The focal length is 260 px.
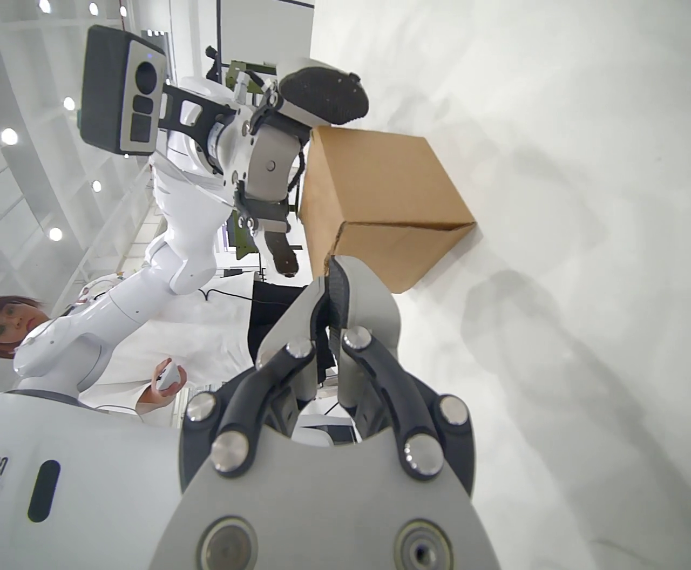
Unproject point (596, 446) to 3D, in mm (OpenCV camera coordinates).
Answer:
(99, 71, 87)

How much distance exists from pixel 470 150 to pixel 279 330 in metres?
0.139

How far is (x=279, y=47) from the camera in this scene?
1.138 meters

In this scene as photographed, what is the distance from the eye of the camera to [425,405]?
68 mm

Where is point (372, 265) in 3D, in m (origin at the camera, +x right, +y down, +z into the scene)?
(0.018, 0.000, 0.160)

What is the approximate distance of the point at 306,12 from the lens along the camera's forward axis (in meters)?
1.056

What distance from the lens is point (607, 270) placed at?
0.086 metres

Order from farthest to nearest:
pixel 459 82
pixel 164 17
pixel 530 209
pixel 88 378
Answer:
pixel 164 17 → pixel 88 378 → pixel 459 82 → pixel 530 209

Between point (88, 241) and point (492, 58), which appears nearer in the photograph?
point (492, 58)

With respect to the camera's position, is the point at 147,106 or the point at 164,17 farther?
the point at 164,17

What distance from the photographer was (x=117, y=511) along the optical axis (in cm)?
27.7

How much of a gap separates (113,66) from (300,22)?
1353 millimetres

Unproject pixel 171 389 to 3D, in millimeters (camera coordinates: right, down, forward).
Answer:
(-500, 364, 714)

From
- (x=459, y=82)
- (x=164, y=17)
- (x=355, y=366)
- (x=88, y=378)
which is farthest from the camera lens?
(x=164, y=17)

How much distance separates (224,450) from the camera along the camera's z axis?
5.1 centimetres

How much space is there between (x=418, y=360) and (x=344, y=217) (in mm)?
143

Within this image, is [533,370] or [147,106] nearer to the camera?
[533,370]

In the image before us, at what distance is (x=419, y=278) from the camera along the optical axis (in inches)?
7.51

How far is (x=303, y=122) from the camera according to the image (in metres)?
0.171

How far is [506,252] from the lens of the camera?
0.126 m

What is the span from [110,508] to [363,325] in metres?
0.460

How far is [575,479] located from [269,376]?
0.441ft

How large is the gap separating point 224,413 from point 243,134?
200 mm
